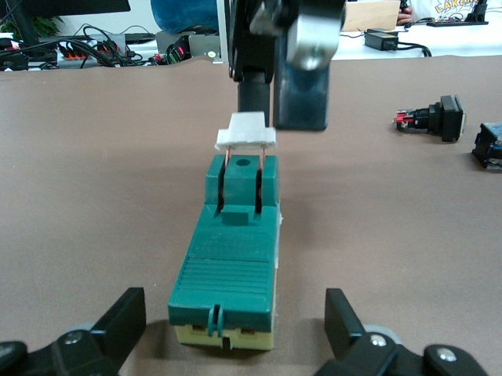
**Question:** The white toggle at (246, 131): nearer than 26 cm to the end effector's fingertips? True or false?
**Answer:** True.

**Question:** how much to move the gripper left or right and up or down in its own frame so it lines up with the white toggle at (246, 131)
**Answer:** 0.6 cm to the right and 9.7 cm up.

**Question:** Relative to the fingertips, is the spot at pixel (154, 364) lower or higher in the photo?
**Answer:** Lower.

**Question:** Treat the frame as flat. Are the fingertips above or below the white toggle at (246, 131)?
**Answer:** Below.

